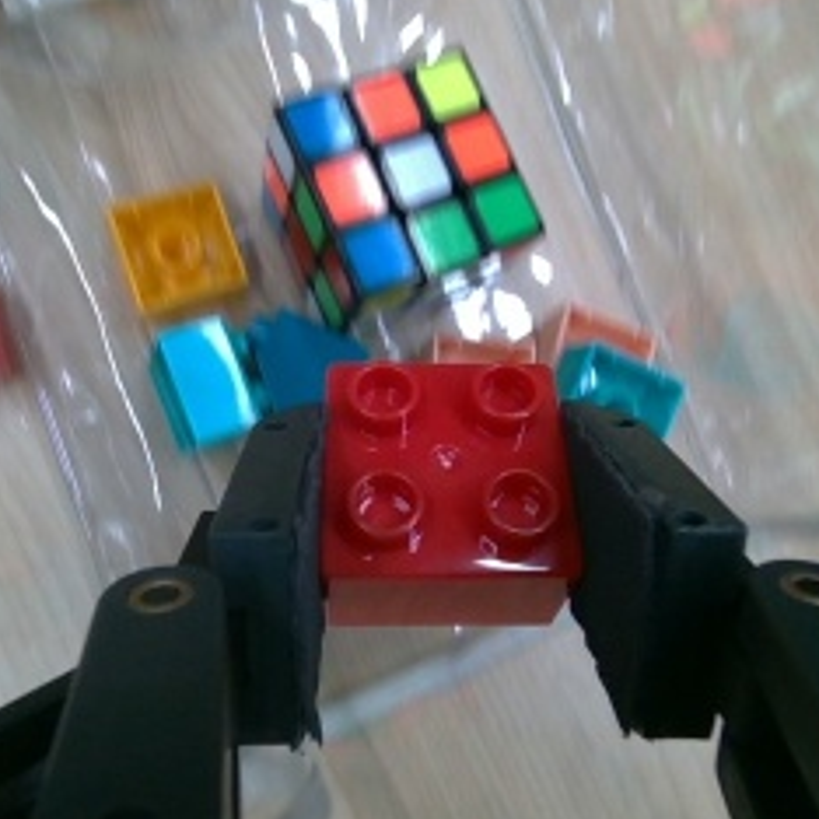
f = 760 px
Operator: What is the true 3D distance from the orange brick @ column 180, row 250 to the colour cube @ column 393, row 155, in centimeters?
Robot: About 6.9 centimeters, straight-line.
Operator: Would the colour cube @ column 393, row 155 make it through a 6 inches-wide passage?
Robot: yes
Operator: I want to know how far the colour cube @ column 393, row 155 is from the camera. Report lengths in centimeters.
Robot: Roughly 19.4 centimeters.
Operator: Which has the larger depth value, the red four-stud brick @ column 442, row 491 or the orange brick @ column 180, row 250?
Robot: Probably the orange brick.
